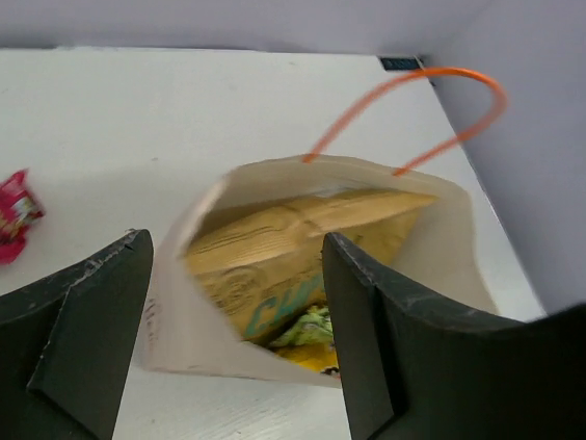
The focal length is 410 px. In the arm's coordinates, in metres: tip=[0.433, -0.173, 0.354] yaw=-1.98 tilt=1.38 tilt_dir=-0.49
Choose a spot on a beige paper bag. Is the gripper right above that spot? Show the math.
Beige paper bag: pixel (191, 338)
Where the gripper would land: (185, 287)
Error right in the image ≈ 0.011 m
Error up in the image ≈ -0.021 m
Image right, in the arm's axes = (cos(yaw), sin(yaw)) = (cos(-1.98), sin(-1.98)) = (-0.398, -0.917)
Image up, in the arm's axes = (-sin(yaw), cos(yaw)) = (0.917, -0.398)
Move = error right × image right + error up × image up = 0.011 × (-0.398, -0.917) + (-0.021) × (0.917, -0.398) = (-0.024, -0.002) m
Target = tip + move = (0.433, -0.173) + (-0.024, -0.002) = (0.409, -0.175) m
Length of the move = √((-0.024)² + (-0.002)²) = 0.024 m
Lined up (within 0.02 m)? 0.024 ≥ 0.02, so no
